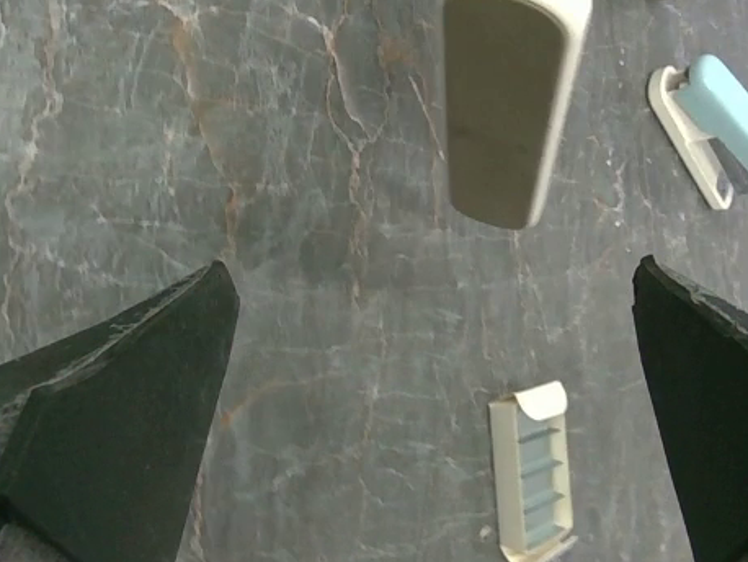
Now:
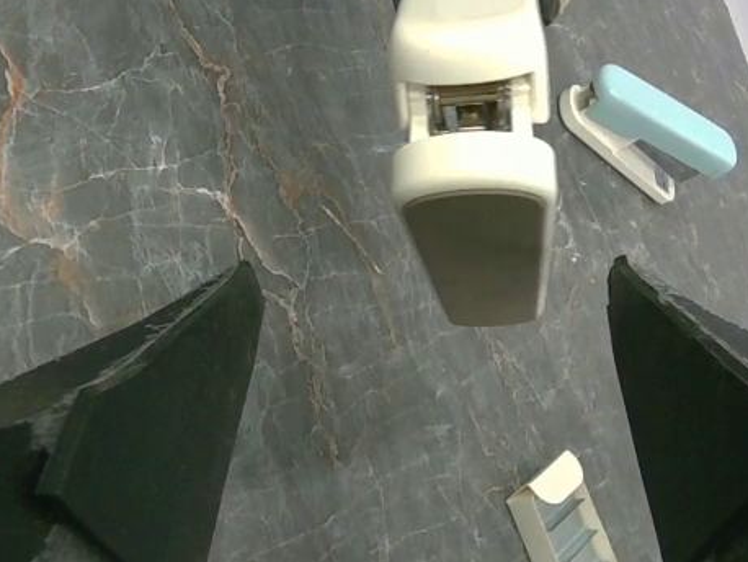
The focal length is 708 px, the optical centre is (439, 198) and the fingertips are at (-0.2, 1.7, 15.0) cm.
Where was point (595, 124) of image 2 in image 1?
[677, 109]
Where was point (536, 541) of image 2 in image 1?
[504, 448]
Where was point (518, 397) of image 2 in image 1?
[528, 321]
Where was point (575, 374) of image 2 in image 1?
[585, 325]
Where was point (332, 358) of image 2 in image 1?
[378, 213]
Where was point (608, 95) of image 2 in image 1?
[699, 83]
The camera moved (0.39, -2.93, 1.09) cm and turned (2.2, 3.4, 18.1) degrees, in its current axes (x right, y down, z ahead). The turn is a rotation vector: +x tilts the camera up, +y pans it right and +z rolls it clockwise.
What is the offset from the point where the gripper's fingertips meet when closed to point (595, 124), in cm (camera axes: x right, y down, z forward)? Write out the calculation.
In image 1: (677, 109)
Lens distortion: small
Without the rotation = (677, 109) rotated by (-2.2, -3.4, -18.1) degrees = (596, 76)
Parallax in y = 76 − 124 = -48 px
Pixels from centre = 76 − 198 = -122 px
Depth = (focal length × move down − pixels from centre × move ahead) / parallax = (708 × (-2.93) − (-122) × 1.09) / (-48) = (-2074.44 − (-132.98)) / (-48) = -1941.46 / (-48) = 40.4 cm
Right of the camera = (x − centre x) × depth / focal length = (595 − 439) × 40.4 / 708 = 8.9 cm
Down from the camera = (y − centre y) × depth / focal length = (124 − 198) × 40.4 / 708 = -4.2 cm
Offset = (right, down, depth) − fingertips = (8.9, -4.2, 40.4) − (-0.2, 1.7, 15.0) = (9.1, -5.9, 25.4) cm
Between the fingers? no
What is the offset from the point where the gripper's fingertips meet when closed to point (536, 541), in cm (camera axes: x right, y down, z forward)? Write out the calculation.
In image 1: (504, 448)
Lens distortion: small
Without the rotation = (504, 448) rotated by (-2.2, -3.4, -18.1) degrees = (542, 450)
Parallax in y = 450 − 541 = -91 px
Pixels from centre = 450 − 198 = 252 px
Depth = (focal length × move down − pixels from centre × move ahead) / parallax = (708 × (-2.93) − 252 × 1.09) / (-91) = (-2074.44 − 274.68) / (-91) = -2349.12 / (-91) = 25.8 cm
Right of the camera = (x − centre x) × depth / focal length = (536 − 439) × 25.8 / 708 = 3.5 cm
Down from the camera = (y − centre y) × depth / focal length = (541 − 198) × 25.8 / 708 = 12.5 cm
Offset = (right, down, depth) − fingertips = (3.5, 12.5, 25.8) − (-0.2, 1.7, 15.0) = (3.7, 10.8, 10.8) cm
Between the fingers? no
